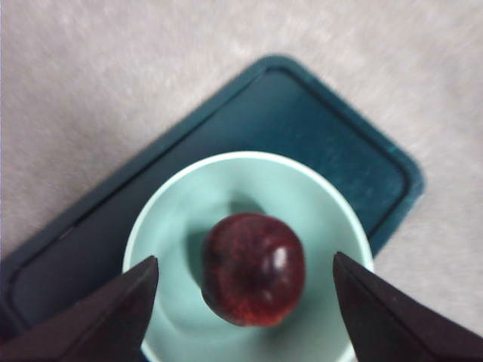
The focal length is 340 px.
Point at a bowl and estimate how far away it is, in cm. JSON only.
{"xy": [223, 185], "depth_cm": 21.2}
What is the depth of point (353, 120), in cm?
26.6
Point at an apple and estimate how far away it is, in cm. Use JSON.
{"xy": [252, 253], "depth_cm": 17.8}
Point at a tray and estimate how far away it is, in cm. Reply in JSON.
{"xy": [275, 108], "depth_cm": 26.6}
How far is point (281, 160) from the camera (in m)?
0.195
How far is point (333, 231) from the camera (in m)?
0.195
